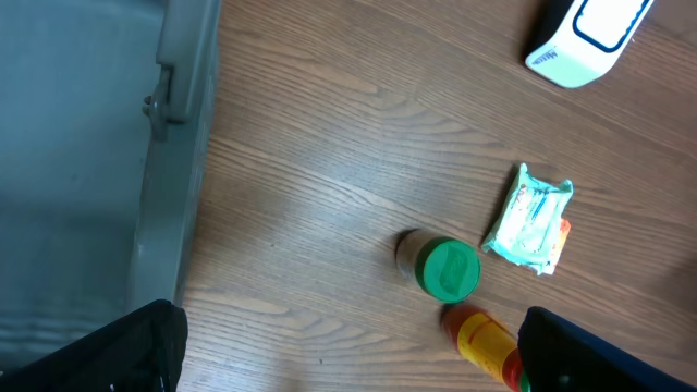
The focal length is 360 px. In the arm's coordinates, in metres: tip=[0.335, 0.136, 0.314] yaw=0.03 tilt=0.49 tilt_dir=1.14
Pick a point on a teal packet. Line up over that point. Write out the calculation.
Teal packet: at (526, 239)
Where the gripper would land: (284, 219)
Error right in the picture ≈ 0.296 m
Error up in the picture ≈ -0.025 m
Picture right, in the arm's axes = (cos(yaw), sin(yaw)) = (cos(0.03), sin(0.03)) = (1.000, 0.030)
Picture up, in the arm's axes = (-sin(yaw), cos(yaw)) = (-0.030, 1.000)
Move = error right * picture right + error up * picture up = 0.296 * (1.000, 0.030) + (-0.025) * (-0.030, 1.000) = (0.297, -0.016) m
Target = tip + move = (0.335, 0.136) + (0.297, -0.016) = (0.632, 0.120) m
Length of the move = sqrt(0.297^2 + (-0.016)^2) = 0.297 m
Lined up already (within 0.02 m)? 0.297 >= 0.02, so no
